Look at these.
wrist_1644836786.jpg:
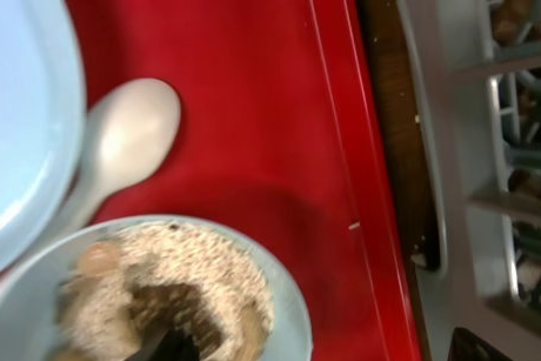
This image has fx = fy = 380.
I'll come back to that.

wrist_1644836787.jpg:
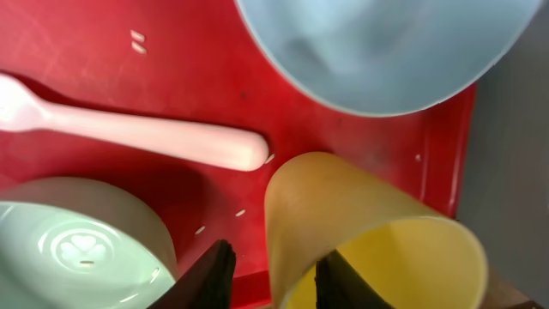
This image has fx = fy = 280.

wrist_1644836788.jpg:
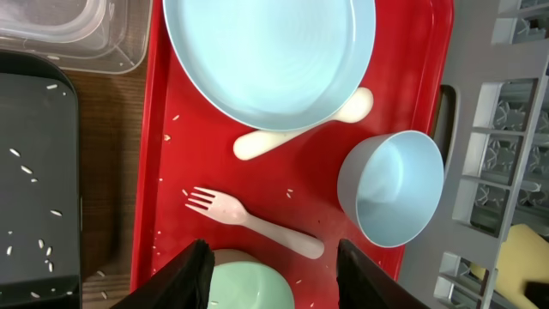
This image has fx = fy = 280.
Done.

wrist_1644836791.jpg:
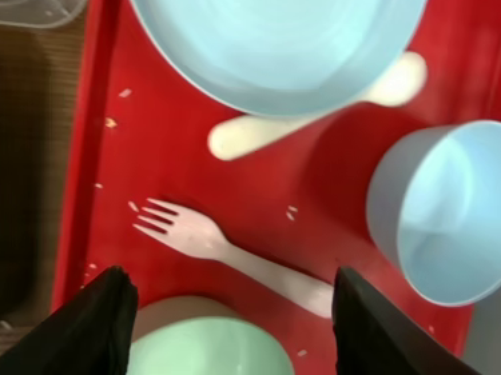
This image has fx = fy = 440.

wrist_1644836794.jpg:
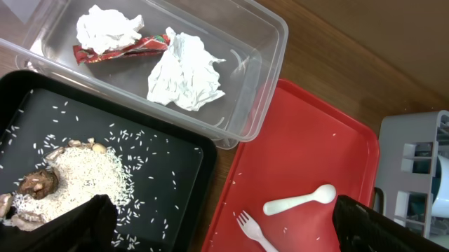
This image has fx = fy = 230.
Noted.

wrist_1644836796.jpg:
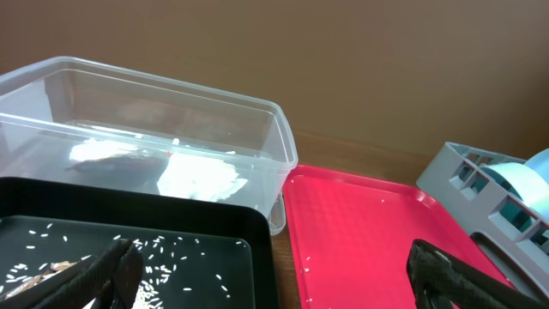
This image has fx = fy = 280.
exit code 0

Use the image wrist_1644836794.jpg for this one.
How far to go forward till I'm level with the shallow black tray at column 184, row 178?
approximately 7.9 inches
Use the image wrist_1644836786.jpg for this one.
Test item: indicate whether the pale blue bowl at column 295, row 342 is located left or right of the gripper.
left
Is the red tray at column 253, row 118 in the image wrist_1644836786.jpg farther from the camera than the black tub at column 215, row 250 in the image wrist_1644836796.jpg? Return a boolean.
false
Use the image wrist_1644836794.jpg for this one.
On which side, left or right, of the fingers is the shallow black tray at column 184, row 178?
left
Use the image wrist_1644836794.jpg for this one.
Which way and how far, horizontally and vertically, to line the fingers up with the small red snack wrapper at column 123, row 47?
5.4 inches left, then 1.3 inches up
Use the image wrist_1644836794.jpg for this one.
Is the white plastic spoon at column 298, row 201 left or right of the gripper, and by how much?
5.0 inches right
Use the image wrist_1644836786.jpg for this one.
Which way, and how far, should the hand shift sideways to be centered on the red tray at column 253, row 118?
1.3 inches left
